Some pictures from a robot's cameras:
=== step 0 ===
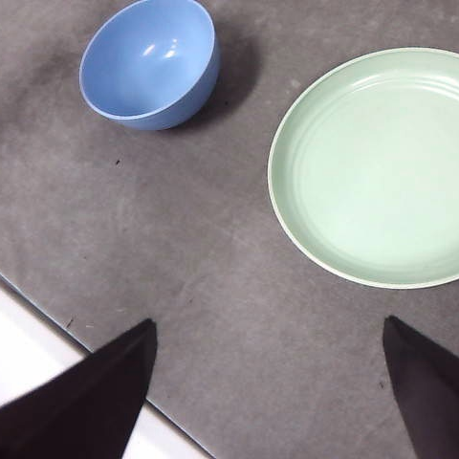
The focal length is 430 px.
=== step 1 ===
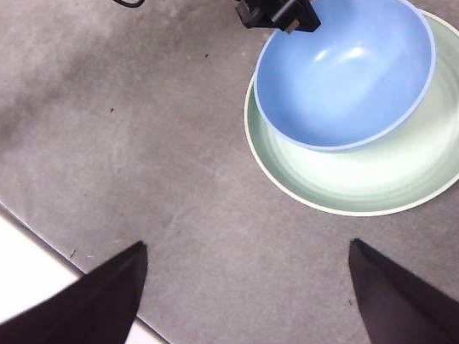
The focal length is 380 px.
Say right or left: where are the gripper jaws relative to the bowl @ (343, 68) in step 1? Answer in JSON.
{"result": "left"}
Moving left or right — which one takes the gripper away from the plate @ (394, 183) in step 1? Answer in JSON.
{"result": "left"}
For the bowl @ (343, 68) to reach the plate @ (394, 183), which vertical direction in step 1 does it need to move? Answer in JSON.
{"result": "down"}
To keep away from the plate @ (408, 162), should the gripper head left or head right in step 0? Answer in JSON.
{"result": "left"}
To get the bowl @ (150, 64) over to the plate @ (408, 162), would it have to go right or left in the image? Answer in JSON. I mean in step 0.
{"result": "right"}
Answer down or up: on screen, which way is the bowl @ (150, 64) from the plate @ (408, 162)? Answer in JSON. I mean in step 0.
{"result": "up"}
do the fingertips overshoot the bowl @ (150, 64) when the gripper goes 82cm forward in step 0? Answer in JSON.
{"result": true}
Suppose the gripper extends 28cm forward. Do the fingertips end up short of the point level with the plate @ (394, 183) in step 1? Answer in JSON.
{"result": false}
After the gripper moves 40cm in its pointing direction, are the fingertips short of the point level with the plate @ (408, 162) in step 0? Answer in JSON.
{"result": false}
